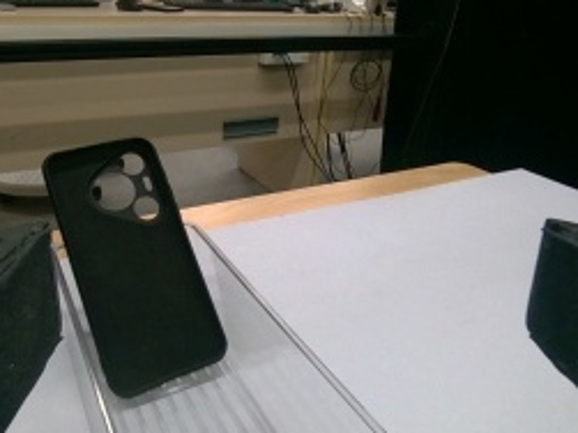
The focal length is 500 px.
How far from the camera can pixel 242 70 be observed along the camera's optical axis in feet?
5.153

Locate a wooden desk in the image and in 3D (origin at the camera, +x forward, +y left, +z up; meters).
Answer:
[141,95], at (1.435, 0.436, 0.357)

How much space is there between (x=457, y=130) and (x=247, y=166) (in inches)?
39.01

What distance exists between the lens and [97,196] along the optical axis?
1.097 ft

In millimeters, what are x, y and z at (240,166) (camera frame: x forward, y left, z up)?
(2349, 233, 234)

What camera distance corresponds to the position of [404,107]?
160.4cm

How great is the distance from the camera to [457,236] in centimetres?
53.6

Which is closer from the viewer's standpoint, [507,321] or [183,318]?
[183,318]

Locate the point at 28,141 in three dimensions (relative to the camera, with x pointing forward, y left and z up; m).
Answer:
(1.321, 0.725, 0.209)

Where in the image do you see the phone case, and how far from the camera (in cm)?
[134, 268], 31.9 cm

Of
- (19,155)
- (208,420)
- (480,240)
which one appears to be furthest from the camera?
(19,155)

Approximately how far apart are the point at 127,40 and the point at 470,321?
938 mm

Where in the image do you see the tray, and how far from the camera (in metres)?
(268, 422), 0.290 metres

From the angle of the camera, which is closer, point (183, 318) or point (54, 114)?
point (183, 318)

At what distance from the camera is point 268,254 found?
0.469m

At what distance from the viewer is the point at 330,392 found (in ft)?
0.748

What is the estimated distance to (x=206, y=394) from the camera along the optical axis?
304mm

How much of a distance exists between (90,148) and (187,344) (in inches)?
5.86

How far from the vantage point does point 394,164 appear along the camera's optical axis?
1.694 m

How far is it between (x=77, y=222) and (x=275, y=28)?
4.465 feet
